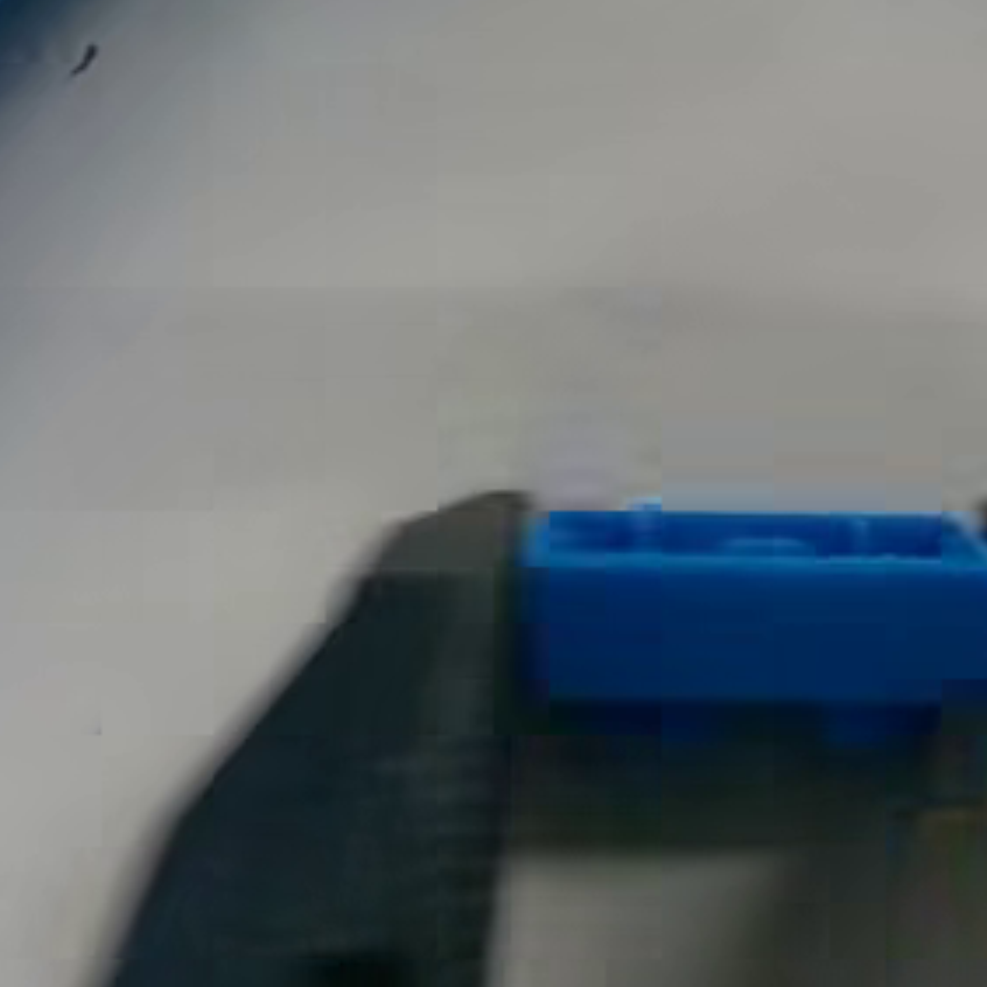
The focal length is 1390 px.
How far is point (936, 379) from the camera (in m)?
0.114
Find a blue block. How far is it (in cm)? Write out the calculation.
Location: (852, 614)
Endpoints: (763, 706), (768, 517)
Apparent span = √((768 - 763)² + (706 - 517)²) = 189 px
True span ≈ 1.3 cm
Depth = focal length · true span / apparent span = 1390 · 1.3 / 189 = 9.6 cm
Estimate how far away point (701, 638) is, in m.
0.096
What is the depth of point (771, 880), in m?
0.097
